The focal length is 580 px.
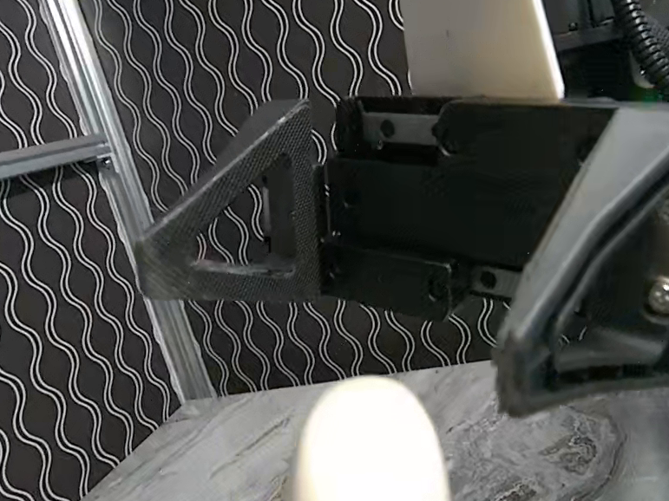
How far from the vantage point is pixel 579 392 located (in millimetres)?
119

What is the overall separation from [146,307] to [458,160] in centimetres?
85.2

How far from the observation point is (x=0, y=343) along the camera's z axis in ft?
2.449

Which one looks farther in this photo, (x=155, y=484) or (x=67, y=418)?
(x=67, y=418)

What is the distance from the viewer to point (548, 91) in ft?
0.542

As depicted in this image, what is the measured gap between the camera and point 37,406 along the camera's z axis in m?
0.773

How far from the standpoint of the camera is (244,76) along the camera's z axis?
0.798 m

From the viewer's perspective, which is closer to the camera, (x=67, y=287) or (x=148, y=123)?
(x=67, y=287)

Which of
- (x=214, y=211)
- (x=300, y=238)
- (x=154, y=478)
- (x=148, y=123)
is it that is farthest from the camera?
(x=148, y=123)

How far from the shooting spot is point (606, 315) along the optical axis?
0.141m

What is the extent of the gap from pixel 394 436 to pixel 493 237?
0.110m

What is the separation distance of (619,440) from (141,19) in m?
0.782

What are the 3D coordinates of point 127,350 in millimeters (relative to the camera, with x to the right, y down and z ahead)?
(-301, 134, 905)

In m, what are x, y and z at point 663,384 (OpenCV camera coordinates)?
(0.081, 0.030, 0.139)

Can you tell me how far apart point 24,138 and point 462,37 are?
2.616 ft

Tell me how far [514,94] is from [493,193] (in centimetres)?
3.0

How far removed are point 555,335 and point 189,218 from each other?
0.321 feet

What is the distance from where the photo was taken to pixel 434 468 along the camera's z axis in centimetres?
7.6

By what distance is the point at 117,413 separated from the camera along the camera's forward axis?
2.856 ft

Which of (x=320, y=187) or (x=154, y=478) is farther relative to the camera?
(x=154, y=478)

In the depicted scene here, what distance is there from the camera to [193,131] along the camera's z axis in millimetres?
863

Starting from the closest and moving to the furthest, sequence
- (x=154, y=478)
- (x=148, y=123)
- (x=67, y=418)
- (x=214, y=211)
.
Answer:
(x=214, y=211) < (x=154, y=478) < (x=67, y=418) < (x=148, y=123)

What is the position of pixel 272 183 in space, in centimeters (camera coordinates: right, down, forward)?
(-2.0, -2.2, 19.7)
